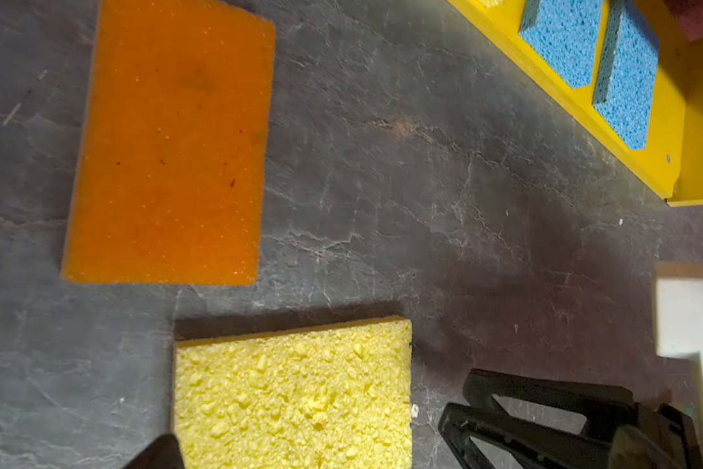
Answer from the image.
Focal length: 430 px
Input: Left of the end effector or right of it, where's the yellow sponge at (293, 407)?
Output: Left.
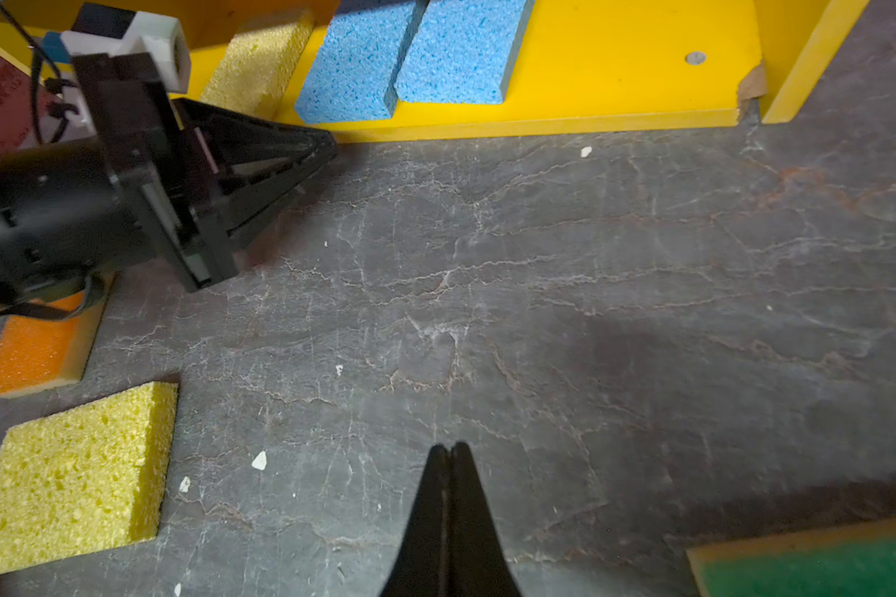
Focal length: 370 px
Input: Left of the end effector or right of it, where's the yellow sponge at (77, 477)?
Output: Left.
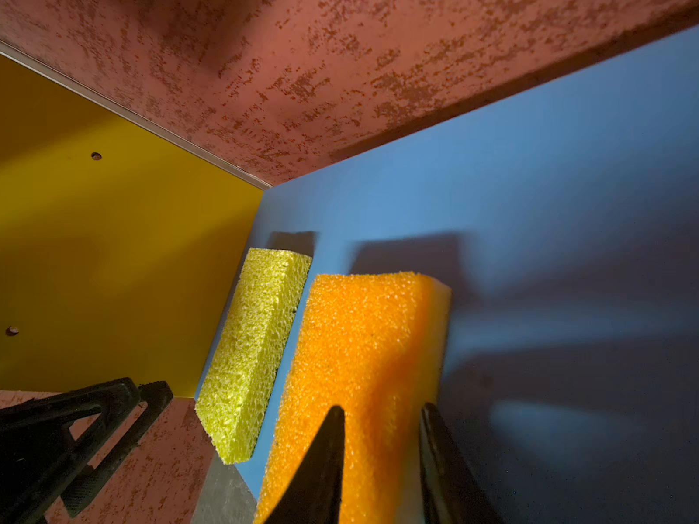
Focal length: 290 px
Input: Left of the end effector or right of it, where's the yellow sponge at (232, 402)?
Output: Left.
